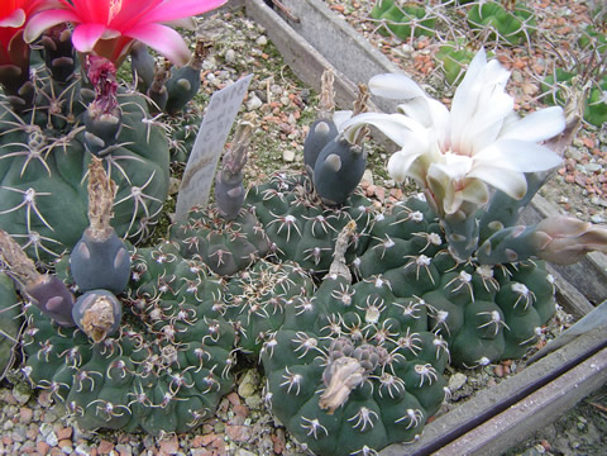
> How far do you reckon the white cactus flower @ column 463, row 136 is from the globular green cactus @ column 142, row 351?
(A) 201 millimeters (B) 496 millimeters (C) 128 millimeters (D) 316 millimeters
(C) 128 millimeters
> Which one is closer up, the white label tag or the white cactus flower @ column 463, row 136?
(A) the white label tag (B) the white cactus flower
(B) the white cactus flower
> What is the depth value of the white flower petal @ column 517, row 156?
(A) 194 millimeters (B) 291 millimeters
(B) 291 millimeters
> What is the distance between the camera and the globular green cactus @ column 142, row 351?
(A) 181 millimeters (B) 320 millimeters
(B) 320 millimeters
